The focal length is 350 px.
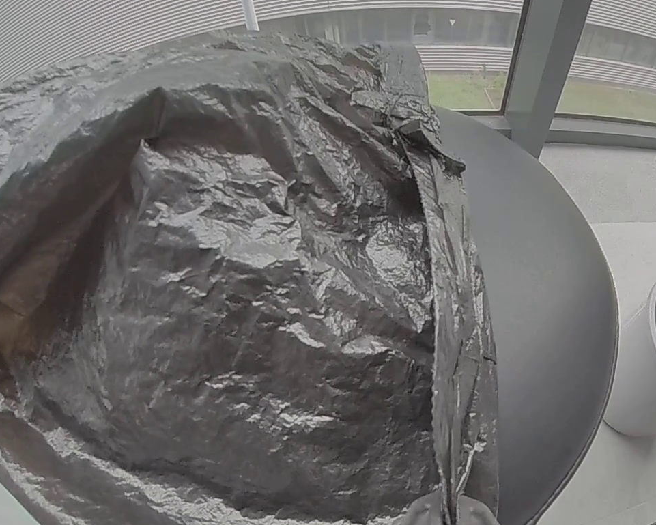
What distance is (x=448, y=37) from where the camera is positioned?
73.9 centimetres

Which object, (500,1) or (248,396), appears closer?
(248,396)

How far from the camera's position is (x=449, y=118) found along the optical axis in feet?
0.76

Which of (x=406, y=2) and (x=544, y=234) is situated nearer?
(x=544, y=234)

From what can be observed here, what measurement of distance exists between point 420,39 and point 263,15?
351 millimetres

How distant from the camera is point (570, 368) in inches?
4.54

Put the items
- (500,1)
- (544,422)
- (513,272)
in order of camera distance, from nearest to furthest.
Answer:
1. (544,422)
2. (513,272)
3. (500,1)

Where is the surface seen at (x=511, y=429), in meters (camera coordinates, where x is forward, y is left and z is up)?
(0.106, -0.064, -0.060)

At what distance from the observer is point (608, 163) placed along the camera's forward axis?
2.603ft

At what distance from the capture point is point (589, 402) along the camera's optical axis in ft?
0.35

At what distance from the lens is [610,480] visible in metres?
0.37

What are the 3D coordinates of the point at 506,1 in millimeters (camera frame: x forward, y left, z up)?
(641, -348, 612)

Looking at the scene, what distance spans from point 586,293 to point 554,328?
0.03m

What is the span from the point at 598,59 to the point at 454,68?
0.39 m

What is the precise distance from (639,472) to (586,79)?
972mm

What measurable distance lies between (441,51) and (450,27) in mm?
63

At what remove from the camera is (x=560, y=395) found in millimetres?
110

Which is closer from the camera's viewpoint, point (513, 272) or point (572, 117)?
point (513, 272)

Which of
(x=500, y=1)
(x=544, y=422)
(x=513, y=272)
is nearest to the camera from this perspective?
(x=544, y=422)

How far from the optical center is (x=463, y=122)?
0.23 m

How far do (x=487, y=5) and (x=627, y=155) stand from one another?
62.2 centimetres

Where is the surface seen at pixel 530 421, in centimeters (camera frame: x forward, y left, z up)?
(10.6, -7.2, -5.9)

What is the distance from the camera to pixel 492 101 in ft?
2.81
